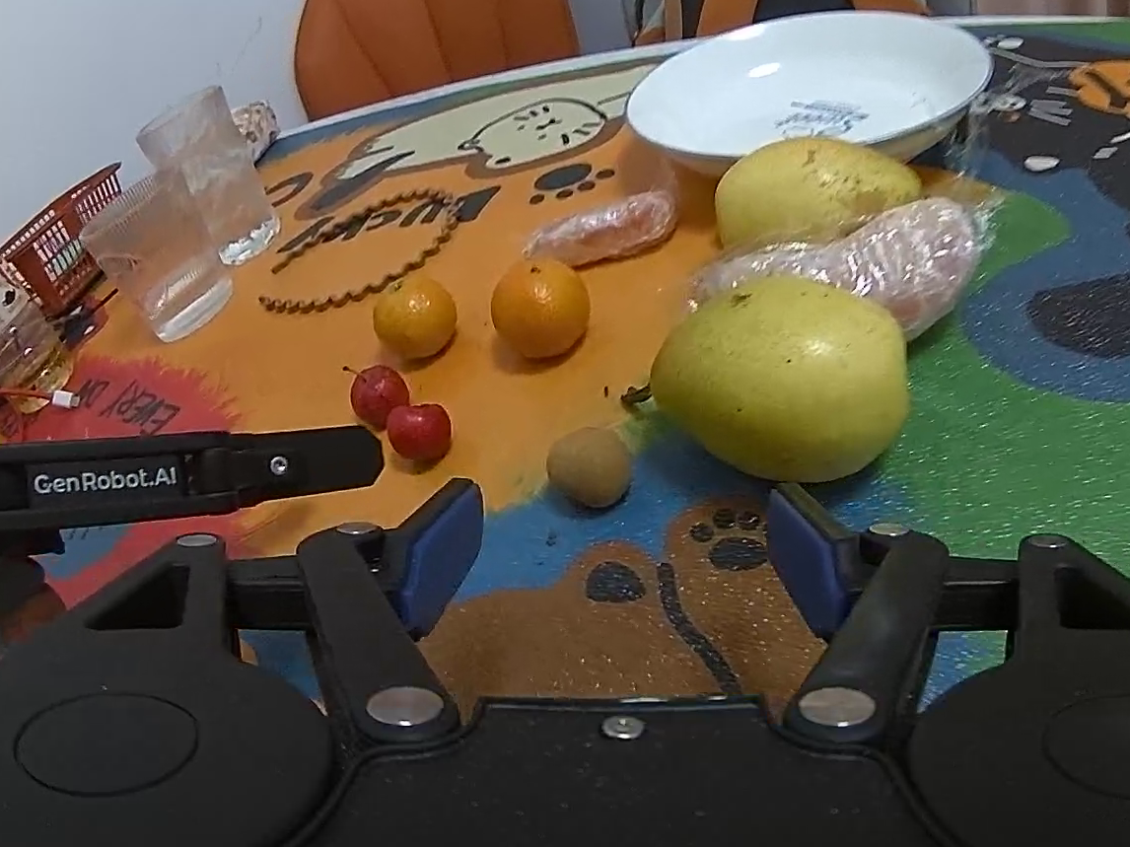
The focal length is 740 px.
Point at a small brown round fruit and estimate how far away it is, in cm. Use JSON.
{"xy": [588, 465], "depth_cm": 23.3}
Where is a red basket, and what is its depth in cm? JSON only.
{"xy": [50, 256], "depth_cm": 56.6}
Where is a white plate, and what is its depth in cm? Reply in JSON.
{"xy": [888, 83], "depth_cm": 40.9}
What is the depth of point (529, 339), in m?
0.299
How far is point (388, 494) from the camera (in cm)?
27.3
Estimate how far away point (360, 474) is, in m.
0.184
